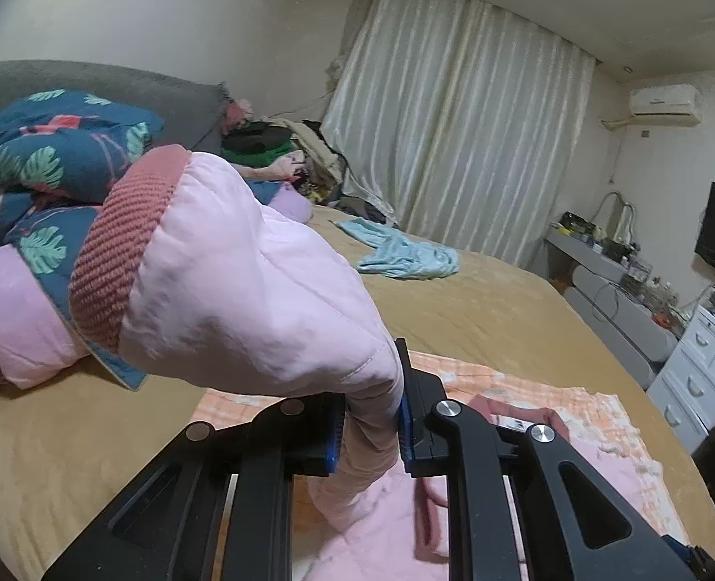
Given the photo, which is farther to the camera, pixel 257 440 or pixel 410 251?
pixel 410 251

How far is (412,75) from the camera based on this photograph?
2.098 meters

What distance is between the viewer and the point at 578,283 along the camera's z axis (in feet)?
6.309

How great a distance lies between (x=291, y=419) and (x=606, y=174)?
3410mm

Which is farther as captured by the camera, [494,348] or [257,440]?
[494,348]

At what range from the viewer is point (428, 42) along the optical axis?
1.943 metres

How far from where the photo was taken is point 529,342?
85.0 cm

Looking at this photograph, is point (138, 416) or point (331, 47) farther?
point (331, 47)

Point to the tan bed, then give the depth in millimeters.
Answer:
[470, 307], 989 millimeters

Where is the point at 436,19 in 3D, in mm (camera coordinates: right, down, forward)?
(657, -2325, 1829)

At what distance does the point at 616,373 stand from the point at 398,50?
269.4cm

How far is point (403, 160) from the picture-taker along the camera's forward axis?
2.425 meters

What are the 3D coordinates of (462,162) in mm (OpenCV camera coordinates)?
(898, -1096, 2375)

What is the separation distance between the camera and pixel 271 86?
2.324 m

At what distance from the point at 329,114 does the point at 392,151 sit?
0.625 metres

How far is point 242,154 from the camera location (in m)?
1.673

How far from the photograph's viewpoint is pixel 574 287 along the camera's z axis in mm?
1984

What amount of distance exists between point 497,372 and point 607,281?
5.757ft

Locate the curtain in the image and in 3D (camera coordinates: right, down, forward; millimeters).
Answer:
(450, 157), at (786, -1134, 2375)
